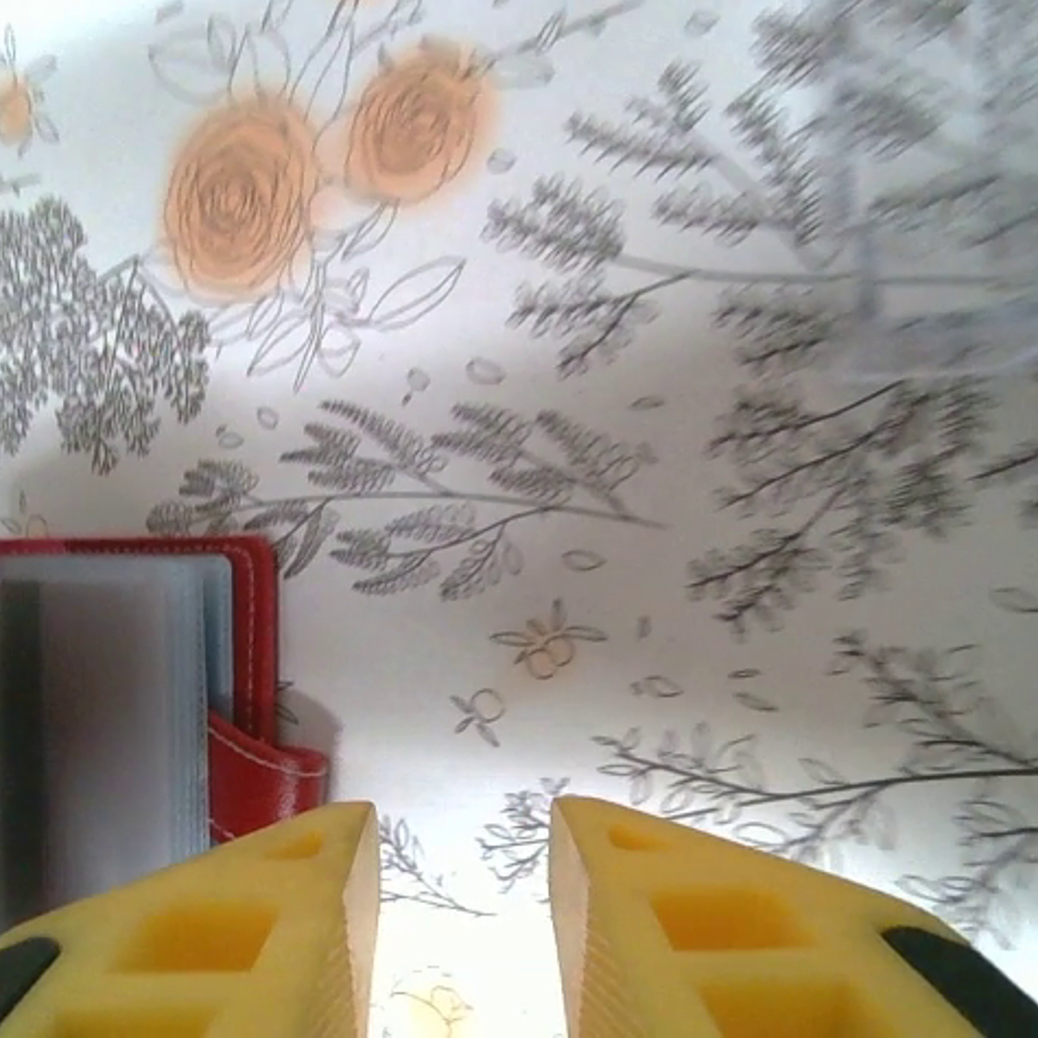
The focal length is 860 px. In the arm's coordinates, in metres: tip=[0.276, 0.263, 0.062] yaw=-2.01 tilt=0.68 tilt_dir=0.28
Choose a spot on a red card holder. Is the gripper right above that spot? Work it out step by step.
Red card holder: pixel (265, 781)
Where the gripper would land: (609, 747)
Error right in the image: about -0.062 m
Error up in the image: about -0.010 m
Image right, in the arm's axes = (cos(yaw), sin(yaw)) = (cos(-2.01), sin(-2.01)) = (-0.425, -0.905)
Image up, in the arm's axes = (-sin(yaw), cos(yaw)) = (0.905, -0.425)
Move = error right * image right + error up * image up = -0.062 * (-0.425, -0.905) + (-0.010) * (0.905, -0.425) = (0.017, 0.060) m
New position = tip + move = (0.276, 0.263) + (0.017, 0.060) = (0.293, 0.323) m
Distance to move = sqrt(0.017^2 + 0.060^2) = 0.062 m
Lined up (within 0.02 m)? 0.062 >= 0.02, so no
